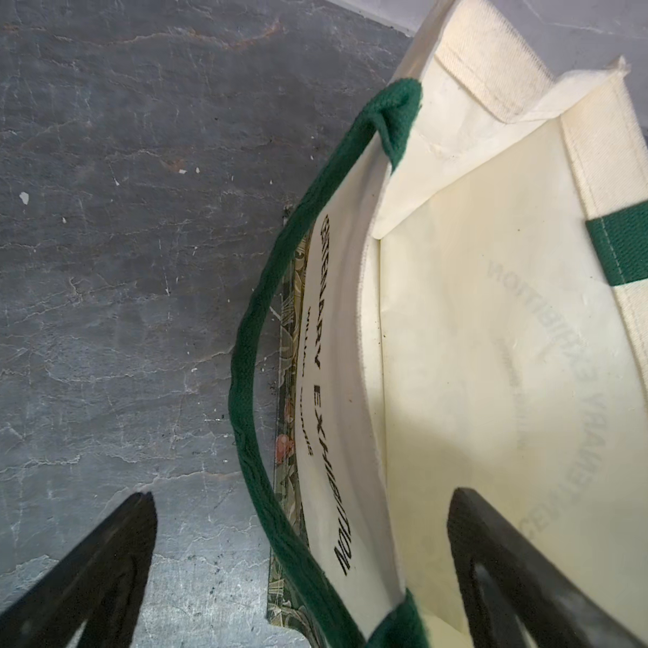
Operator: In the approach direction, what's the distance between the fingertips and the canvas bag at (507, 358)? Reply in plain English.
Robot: Roughly 13.9 cm ahead of the tips.
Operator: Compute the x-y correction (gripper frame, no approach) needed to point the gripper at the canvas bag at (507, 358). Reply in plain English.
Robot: You'd move 13.6 cm right and 4.5 cm down.
